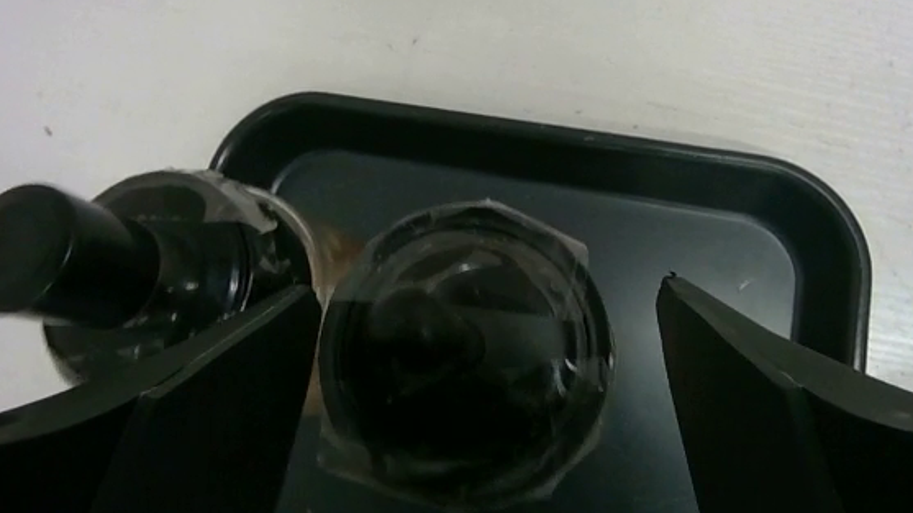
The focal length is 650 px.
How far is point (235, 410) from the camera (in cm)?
10.5
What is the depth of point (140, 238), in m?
0.132
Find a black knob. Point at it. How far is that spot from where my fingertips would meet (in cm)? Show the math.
Where the fingertips would meet: pixel (486, 297), depth ~ 14.9 cm
Black knob: pixel (63, 258), depth ~ 11.2 cm
Forward = object depth - fingertip depth = 11.2 - 14.9 = -3.7 cm
Right of the fingertips ~ -7.3 cm
Down from the fingertips ~ -1.1 cm
Total distance = sqrt(forward**2 + right**2 + down**2) = sqrt((-3.7)**2 + (-7.3)**2 + (-1.1)**2) = 8.3 cm
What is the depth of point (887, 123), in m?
0.243
